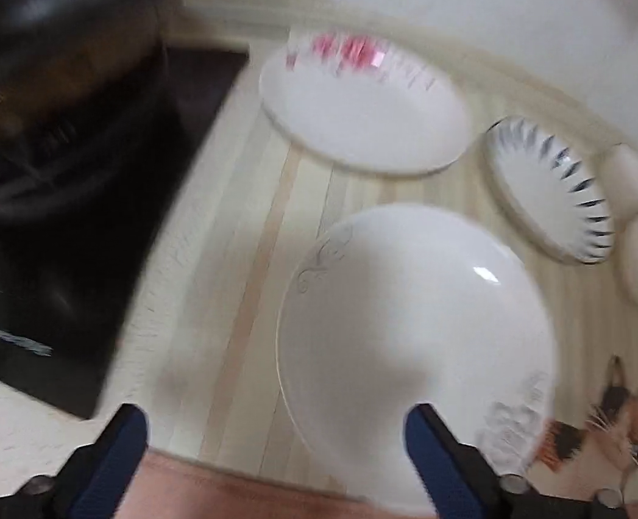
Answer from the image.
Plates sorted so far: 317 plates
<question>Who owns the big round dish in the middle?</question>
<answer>The photo can't tell me who owns it.</answer>
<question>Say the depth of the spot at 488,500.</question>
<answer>Looks like 2.5 inches.</answer>
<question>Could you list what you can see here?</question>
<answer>I can see three white plates with different decorations, a shiny black panel, a striped surface, part of a cat picture and the gripper's dark fingers.</answer>
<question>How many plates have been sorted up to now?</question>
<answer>317 plates</answer>
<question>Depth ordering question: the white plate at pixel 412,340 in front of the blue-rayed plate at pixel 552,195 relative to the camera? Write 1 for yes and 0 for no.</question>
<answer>1</answer>
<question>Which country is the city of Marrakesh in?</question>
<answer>Morocco</answer>
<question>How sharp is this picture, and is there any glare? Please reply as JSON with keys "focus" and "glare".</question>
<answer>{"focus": "soft and slightly blurry", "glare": "a small bright reflection on the large plate"}</answer>
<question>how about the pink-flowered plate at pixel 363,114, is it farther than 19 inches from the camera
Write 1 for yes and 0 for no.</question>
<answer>0</answer>
